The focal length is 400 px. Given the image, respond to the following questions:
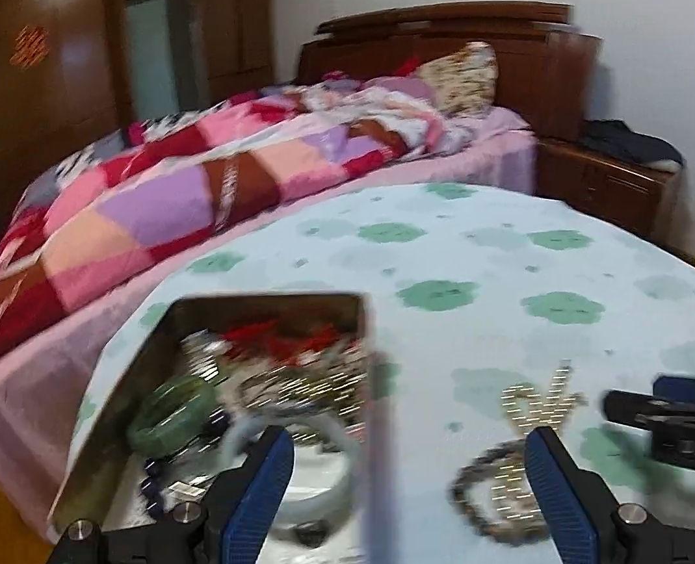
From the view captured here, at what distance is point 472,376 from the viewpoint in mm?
250

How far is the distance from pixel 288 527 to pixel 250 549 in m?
0.113

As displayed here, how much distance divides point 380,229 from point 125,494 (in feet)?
1.151

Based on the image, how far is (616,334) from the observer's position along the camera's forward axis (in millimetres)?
259

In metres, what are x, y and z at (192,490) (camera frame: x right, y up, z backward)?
(-0.087, -0.107, -0.181)

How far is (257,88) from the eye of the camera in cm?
316.7

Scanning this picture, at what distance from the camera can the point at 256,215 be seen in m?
0.908

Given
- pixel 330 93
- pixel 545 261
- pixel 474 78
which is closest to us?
pixel 545 261

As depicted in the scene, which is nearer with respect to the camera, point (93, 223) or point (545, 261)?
point (545, 261)

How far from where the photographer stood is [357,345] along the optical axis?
27.5 cm

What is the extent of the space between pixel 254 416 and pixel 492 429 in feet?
0.448

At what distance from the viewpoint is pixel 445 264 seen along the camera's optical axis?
1.208 feet

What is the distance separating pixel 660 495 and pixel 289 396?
23.1 centimetres

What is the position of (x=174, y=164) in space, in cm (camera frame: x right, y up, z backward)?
(-46.0, 31.3, -95.4)

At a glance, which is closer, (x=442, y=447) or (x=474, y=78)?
(x=442, y=447)

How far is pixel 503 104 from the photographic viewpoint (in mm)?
1513

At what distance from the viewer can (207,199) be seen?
0.834 m

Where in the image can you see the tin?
[222, 399]
